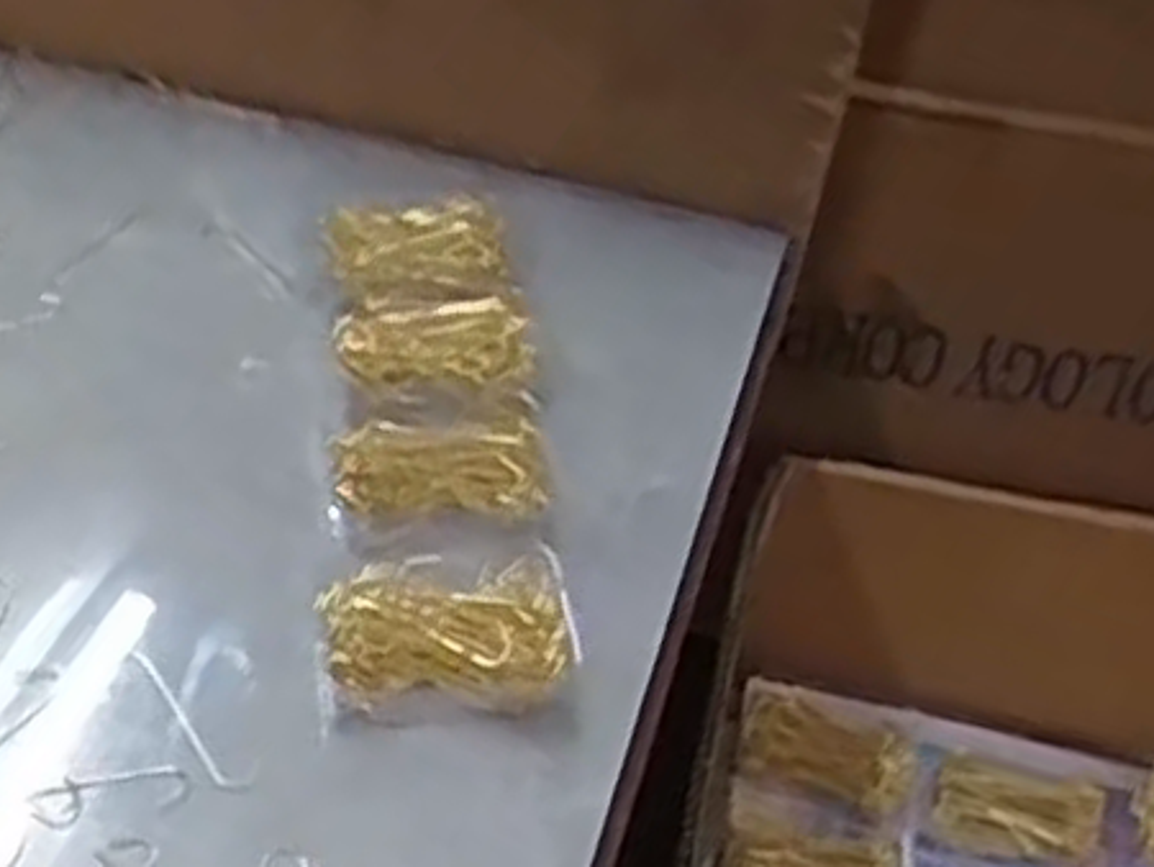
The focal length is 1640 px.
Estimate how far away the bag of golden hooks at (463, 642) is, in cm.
51.4
